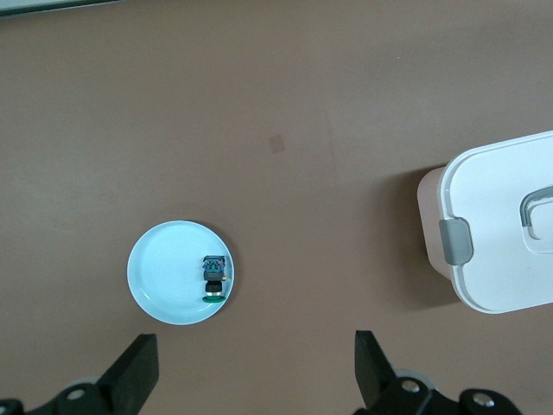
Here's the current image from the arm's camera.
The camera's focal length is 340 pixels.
> farther from camera: the spot at pixel [437, 116] than the spot at pixel [432, 391]? Return a boolean.
True
> How far does the spot at pixel [489, 100] lie from the point of view of this shot, in millimetres? No need to be exact. Don't use digits.
Six hundred one millimetres.
> From the spot at pixel [437, 116], how far is the spot at pixel [226, 13], in millimetres? No need to be exact. Don't use digits.
Four hundred fifteen millimetres.
> Is the spot at pixel [226, 13] at a shallower depth than the spot at pixel [462, 162]? Return a boolean.
False
> Find the distance between the spot at pixel [221, 147] and the camera. Use millimetres. No need to be exact. Don't use digits.
Five hundred ninety-one millimetres.
> Depth to the spot at pixel [423, 234], please. Use millimetres. No need to be exact. Don't use digits.
Six hundred eleven millimetres.
